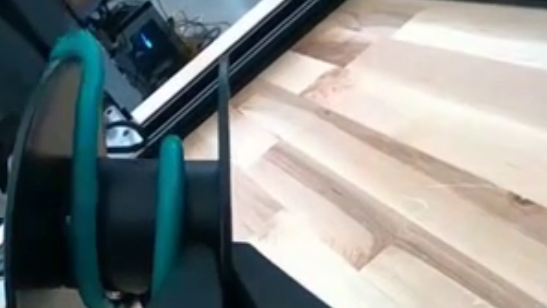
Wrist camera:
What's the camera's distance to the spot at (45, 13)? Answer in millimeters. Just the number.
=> 144
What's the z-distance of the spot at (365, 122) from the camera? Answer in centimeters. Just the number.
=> 48.0
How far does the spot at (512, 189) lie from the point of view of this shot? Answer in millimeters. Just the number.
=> 352
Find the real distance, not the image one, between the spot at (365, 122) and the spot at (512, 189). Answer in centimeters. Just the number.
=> 14.8
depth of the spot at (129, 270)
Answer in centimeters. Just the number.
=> 11.1
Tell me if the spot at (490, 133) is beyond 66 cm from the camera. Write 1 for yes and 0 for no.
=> 0
